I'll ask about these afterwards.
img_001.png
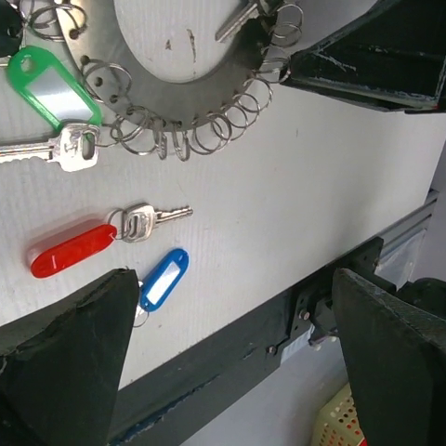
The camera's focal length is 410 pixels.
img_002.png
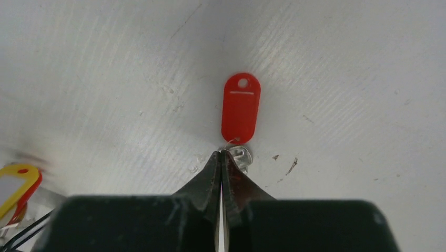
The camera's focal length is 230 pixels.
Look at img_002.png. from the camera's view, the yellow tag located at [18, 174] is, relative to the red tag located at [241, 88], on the left.
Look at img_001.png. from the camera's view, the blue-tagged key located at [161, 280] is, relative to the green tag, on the right.
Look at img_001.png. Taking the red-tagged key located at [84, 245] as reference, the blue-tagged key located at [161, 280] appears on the right side in the photo.
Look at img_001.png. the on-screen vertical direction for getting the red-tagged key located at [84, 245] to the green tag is up
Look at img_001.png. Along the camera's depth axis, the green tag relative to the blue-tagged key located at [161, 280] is closer.
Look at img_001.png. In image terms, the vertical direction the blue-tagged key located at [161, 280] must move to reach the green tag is up.
